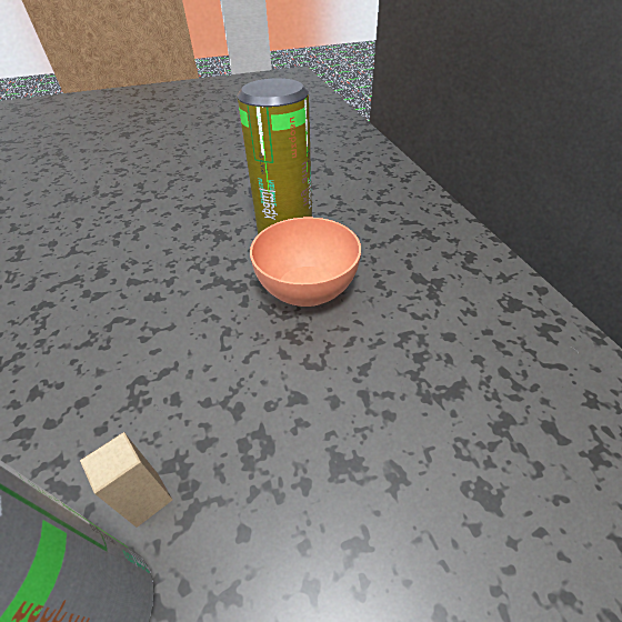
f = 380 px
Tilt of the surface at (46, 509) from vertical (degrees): 0
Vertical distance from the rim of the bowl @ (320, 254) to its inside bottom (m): 0.038
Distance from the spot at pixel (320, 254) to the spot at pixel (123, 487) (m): 0.227
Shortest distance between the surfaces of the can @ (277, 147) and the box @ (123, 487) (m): 0.210
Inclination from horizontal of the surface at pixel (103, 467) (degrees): 0
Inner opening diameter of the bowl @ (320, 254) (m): 0.082
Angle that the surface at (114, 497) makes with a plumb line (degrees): 0
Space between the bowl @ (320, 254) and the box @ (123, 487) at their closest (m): 0.133
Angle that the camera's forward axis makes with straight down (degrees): 44
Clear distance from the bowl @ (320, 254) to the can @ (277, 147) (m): 0.008
